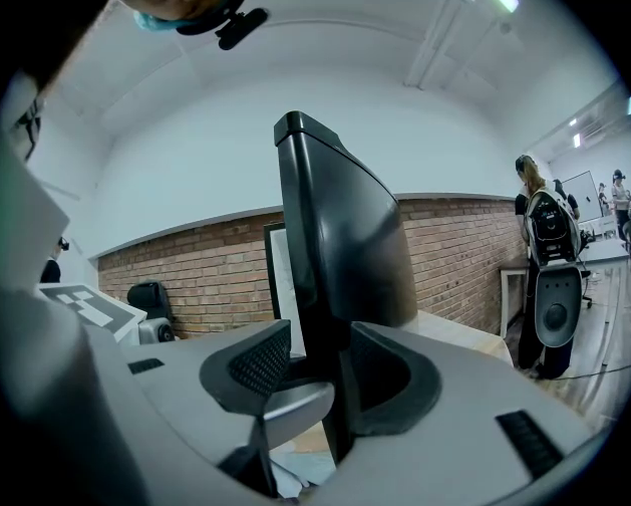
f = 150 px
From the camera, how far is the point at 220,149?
0.785m
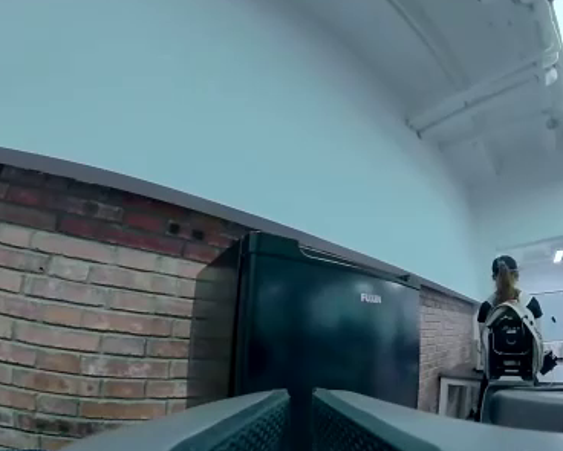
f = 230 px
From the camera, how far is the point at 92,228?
0.558m
